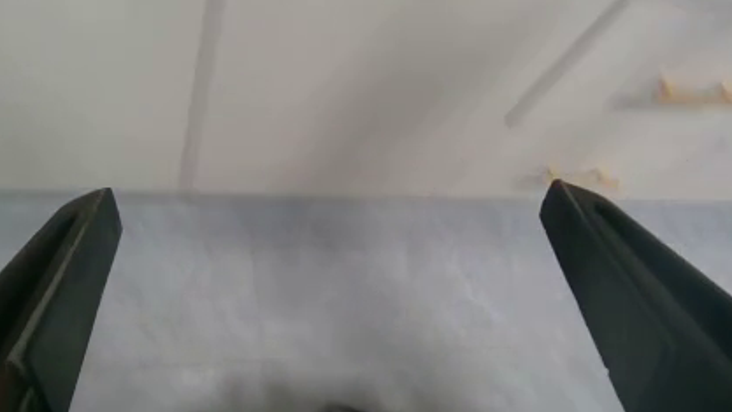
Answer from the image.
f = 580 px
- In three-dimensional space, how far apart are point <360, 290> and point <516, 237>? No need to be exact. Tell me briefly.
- About 0.34 metres, straight-line.
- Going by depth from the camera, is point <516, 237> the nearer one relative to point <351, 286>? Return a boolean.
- False
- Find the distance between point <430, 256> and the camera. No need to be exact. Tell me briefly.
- Somewhere near 1.01 metres.
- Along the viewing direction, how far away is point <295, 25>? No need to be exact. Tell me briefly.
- 0.53 metres from the camera.
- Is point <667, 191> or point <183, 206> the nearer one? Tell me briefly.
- Point <183, 206> is nearer.
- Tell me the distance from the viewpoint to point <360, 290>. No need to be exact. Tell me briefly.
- It's 0.93 metres away.
